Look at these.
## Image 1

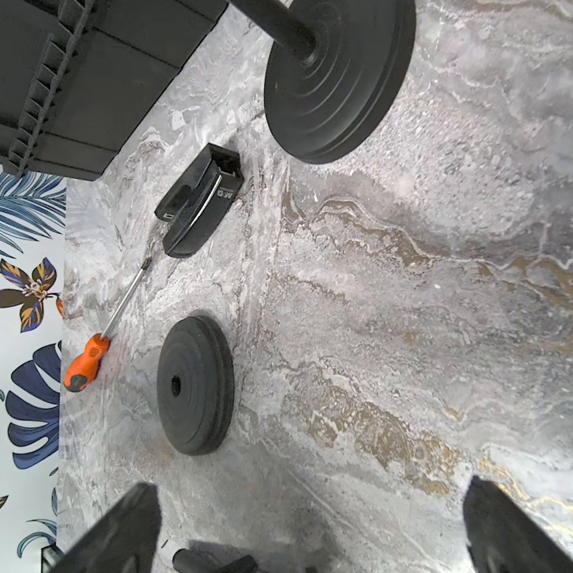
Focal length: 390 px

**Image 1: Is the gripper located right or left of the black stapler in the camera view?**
right

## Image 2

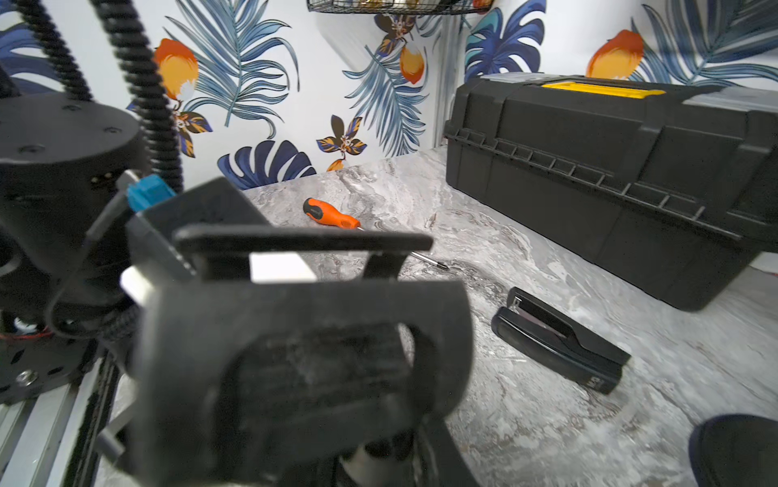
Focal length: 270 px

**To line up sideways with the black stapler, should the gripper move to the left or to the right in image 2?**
right

